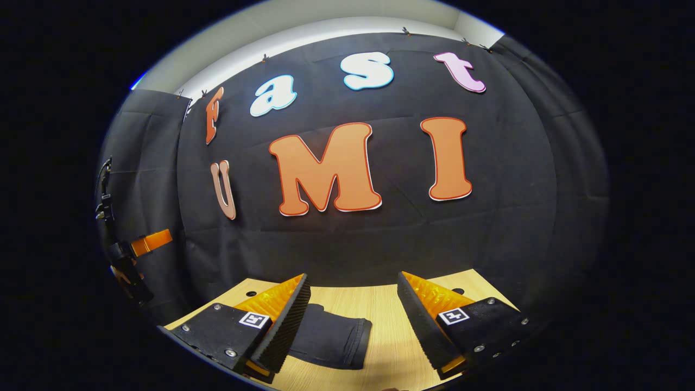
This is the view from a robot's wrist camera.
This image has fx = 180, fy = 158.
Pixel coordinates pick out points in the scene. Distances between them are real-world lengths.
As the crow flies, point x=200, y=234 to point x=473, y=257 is 120 cm.
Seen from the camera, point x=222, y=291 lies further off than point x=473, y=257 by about 8 cm.
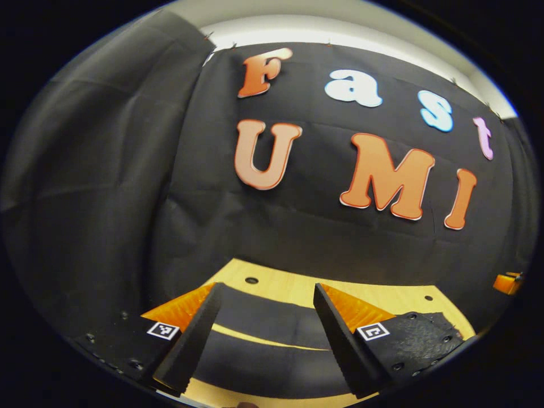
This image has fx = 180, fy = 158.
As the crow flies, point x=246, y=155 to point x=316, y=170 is 31 cm.
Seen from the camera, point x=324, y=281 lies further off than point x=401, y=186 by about 20 cm.
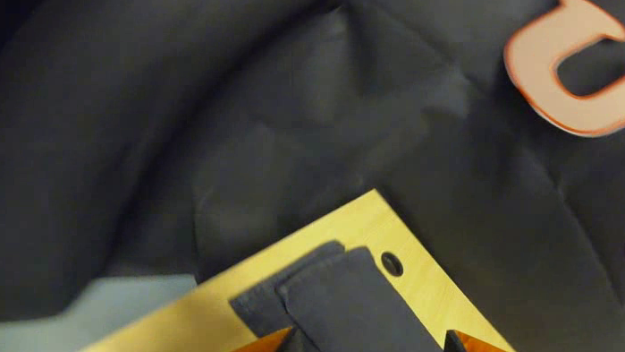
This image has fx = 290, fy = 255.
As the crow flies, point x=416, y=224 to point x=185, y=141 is 58 cm.
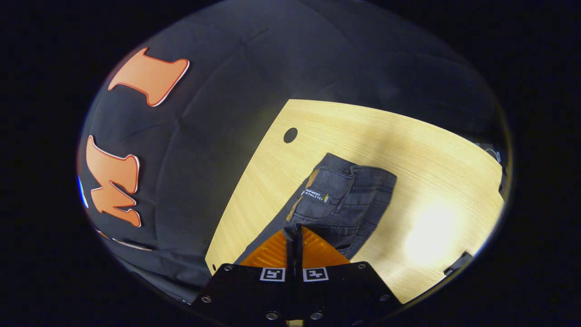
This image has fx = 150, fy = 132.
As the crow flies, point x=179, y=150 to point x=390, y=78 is 78 cm.
